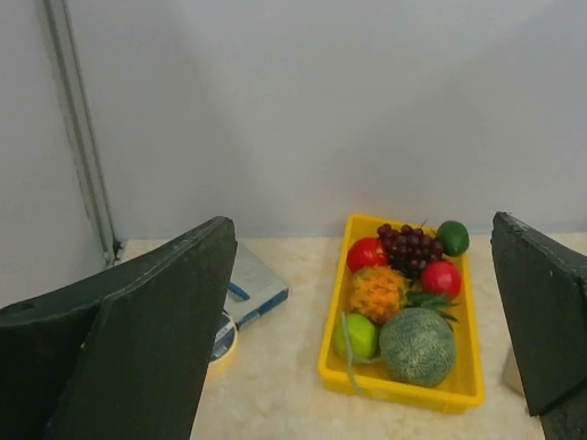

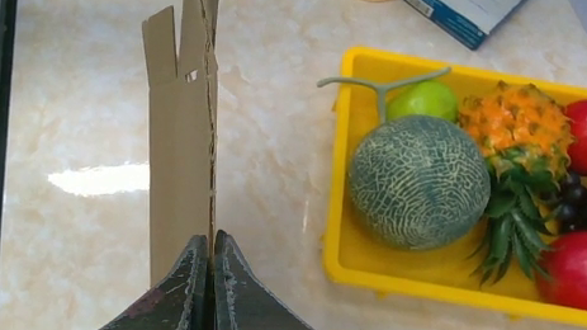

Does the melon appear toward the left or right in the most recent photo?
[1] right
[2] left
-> 1
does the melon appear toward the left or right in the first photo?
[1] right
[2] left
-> 1
